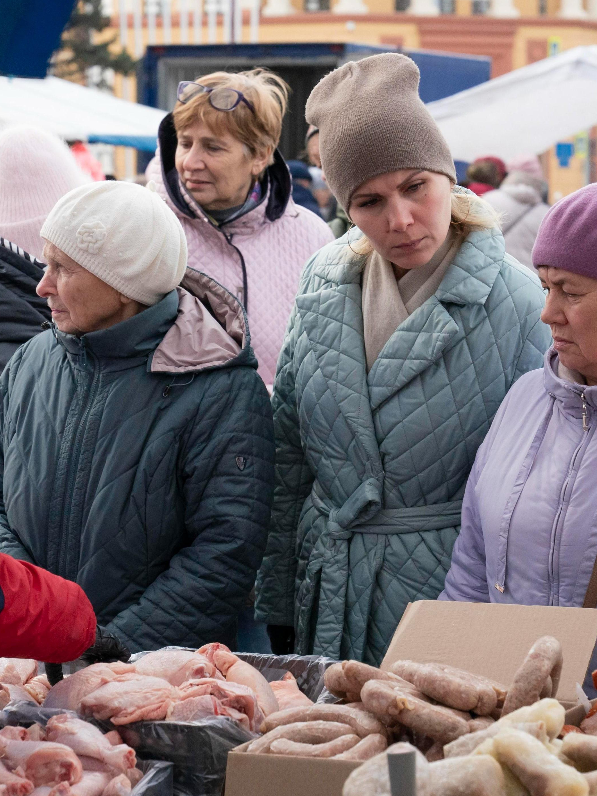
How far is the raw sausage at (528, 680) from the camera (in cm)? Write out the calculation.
Endpoints: (547, 635), (514, 710)
Real span ≈ 13.6 cm
Apparent span = √((547 - 514)² + (710 - 635)²) = 82 px
Focal length ≈ 1290 px
Distance from the camera = focal length × real span / apparent span = 1290 × 13.6 / 82 = 214.0 cm
